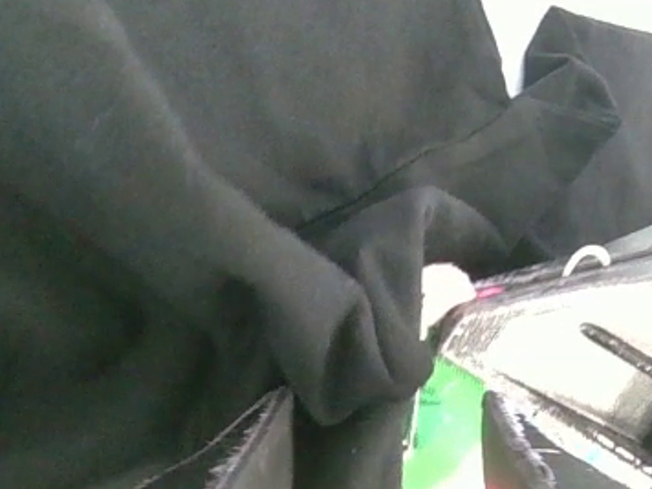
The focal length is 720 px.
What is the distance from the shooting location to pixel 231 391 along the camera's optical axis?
0.147 metres

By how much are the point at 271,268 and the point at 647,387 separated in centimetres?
10.4

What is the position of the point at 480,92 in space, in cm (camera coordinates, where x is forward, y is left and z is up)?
(20.2, -4.3, 4.2)

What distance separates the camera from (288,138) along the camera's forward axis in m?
0.169

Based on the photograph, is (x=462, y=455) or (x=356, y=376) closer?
(x=356, y=376)

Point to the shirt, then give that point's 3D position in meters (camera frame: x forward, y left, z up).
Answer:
(343,348), at (0.138, -0.003, -0.020)

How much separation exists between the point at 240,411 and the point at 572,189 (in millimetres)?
155

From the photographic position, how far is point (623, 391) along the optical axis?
0.564ft

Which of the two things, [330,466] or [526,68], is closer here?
[330,466]

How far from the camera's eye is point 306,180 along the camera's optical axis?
0.172 meters

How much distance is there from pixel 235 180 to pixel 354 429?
5.9 centimetres

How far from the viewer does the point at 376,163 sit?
0.609 ft

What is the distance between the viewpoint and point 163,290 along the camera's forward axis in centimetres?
13.5

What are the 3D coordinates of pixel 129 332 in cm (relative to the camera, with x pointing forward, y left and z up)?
(13.9, 3.7, -1.7)

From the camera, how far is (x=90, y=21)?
4.95 inches

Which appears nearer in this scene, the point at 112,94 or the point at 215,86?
the point at 112,94

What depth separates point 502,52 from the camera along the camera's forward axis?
230mm
